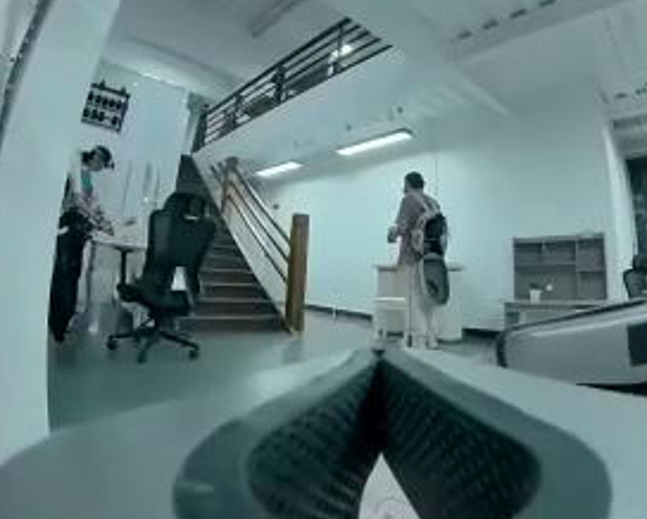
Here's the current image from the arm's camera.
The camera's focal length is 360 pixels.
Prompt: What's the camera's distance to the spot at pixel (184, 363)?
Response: Somewhere near 8.0 ft.

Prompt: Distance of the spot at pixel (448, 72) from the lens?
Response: 8.7 ft.

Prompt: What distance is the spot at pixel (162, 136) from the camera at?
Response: 10.4 ft.

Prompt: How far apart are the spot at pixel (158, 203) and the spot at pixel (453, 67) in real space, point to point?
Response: Around 9.4 ft, point to point.

